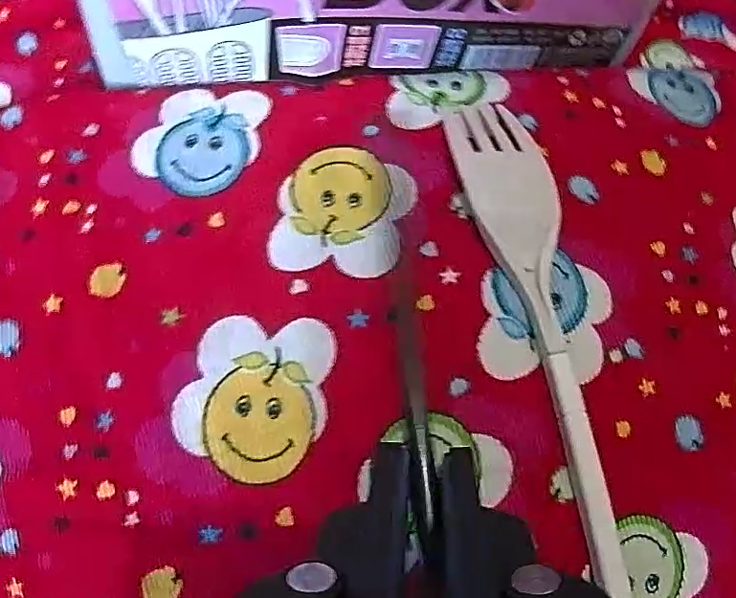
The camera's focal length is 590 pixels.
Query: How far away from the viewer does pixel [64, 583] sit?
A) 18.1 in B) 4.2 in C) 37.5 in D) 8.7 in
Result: B
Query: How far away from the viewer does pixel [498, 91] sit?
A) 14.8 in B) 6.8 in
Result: B
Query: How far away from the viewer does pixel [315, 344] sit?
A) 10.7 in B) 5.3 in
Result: B
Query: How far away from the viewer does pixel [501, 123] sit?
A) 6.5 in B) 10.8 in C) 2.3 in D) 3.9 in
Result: A
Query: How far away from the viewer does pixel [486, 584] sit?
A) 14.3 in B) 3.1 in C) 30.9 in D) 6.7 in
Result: B
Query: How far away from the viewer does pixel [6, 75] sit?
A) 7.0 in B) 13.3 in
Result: A
